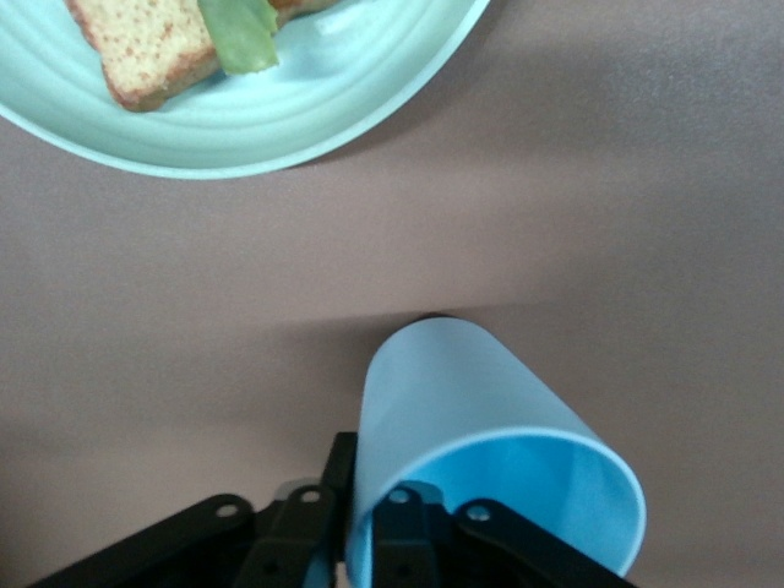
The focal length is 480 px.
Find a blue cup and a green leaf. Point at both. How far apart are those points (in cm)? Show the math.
Blue cup: at (458, 419), depth ≈ 11.8 cm
Green leaf: at (240, 25), depth ≈ 12.0 cm
Offset across the image ≈ 11.4 cm
Depth offset = 12.0 - 11.8 = 0.2 cm
Distance = sqrt(offset across the image^2 + depth offset^2) = sqrt(11.4^2 + 0.2^2) = 11.4 cm
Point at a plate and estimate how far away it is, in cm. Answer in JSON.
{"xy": [358, 58], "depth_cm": 14.8}
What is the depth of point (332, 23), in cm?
14.6
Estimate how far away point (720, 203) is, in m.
0.168
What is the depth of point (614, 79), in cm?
15.4
